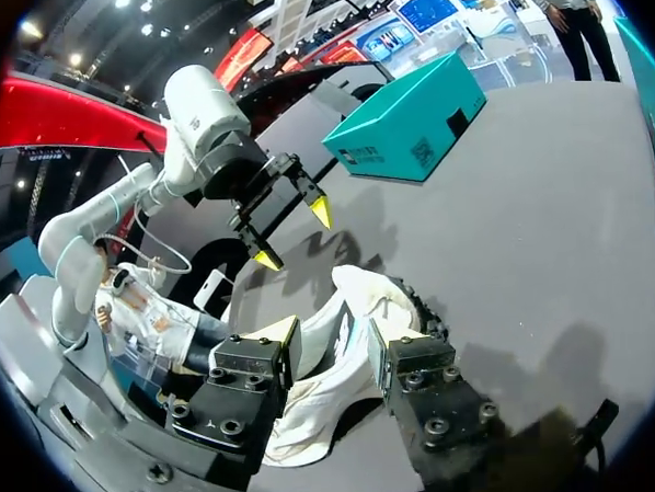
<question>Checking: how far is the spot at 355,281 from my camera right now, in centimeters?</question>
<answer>17.1</answer>
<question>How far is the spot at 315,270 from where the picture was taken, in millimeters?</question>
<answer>477</answer>
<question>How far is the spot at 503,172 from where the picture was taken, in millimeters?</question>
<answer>241</answer>
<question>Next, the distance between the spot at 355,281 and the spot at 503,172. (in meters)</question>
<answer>0.263</answer>
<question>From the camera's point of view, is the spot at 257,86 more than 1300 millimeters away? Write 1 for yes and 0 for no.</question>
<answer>1</answer>
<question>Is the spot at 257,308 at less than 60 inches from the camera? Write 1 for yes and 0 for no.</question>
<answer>1</answer>
